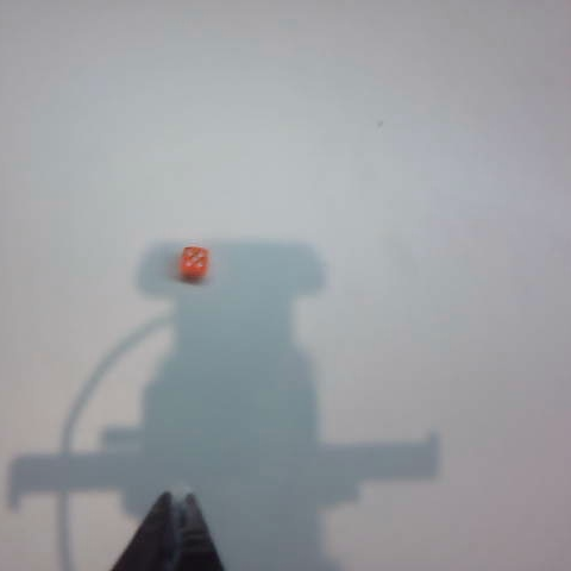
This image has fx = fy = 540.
Along the direction of approach, how far does the tiny orange cube die lie ahead of the tips? 158 mm
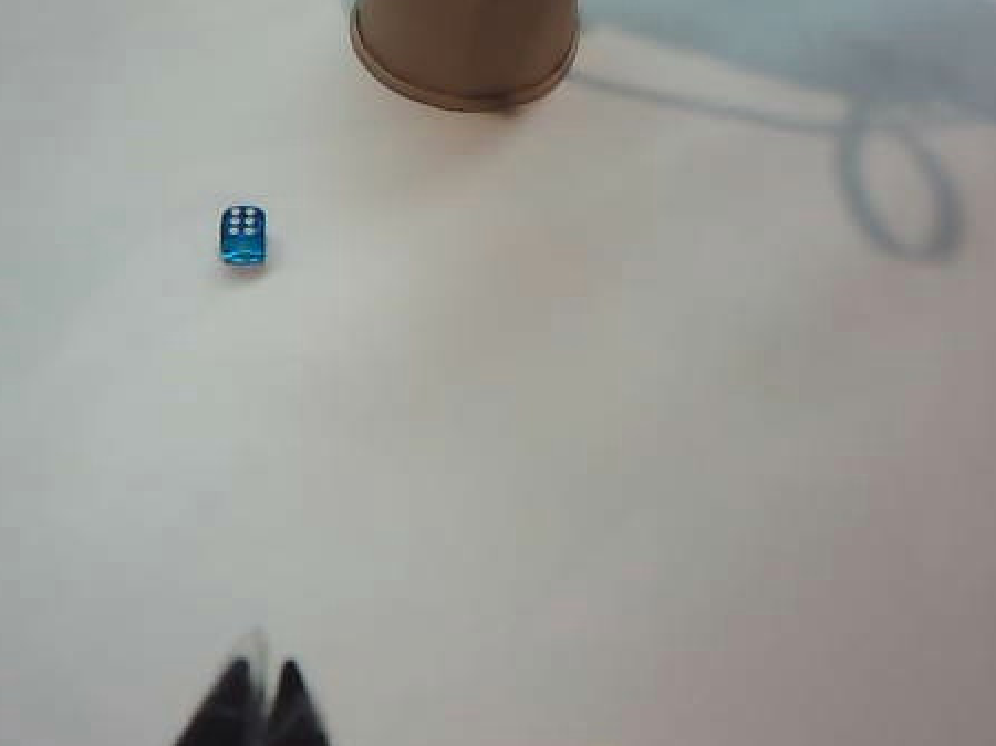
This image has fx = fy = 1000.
Along the direction of approach, how far does the tiny blue die lie ahead of the tips? 175 mm
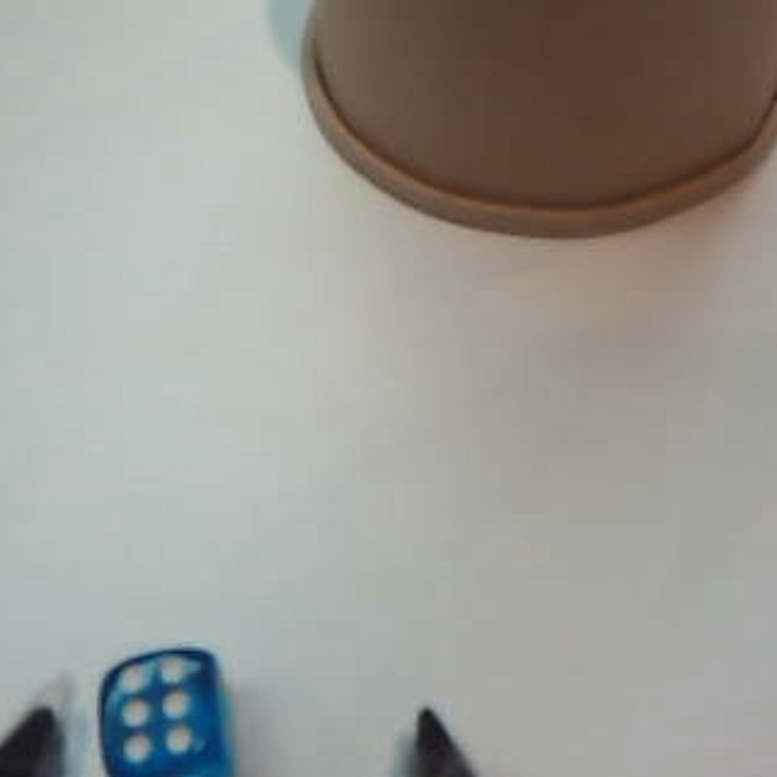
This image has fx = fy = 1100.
Along the direction of approach, how far does the blue die lie ahead of the tips? 8 mm
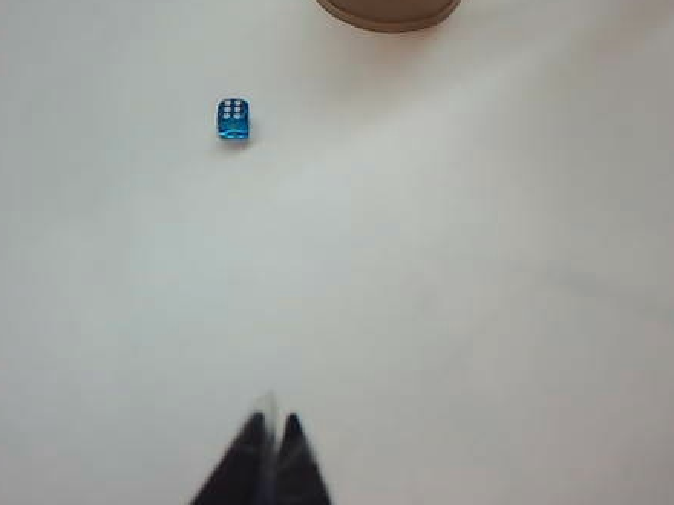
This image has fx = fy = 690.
Along the direction of approach, how far does the blue die lie ahead of the tips? 175 mm
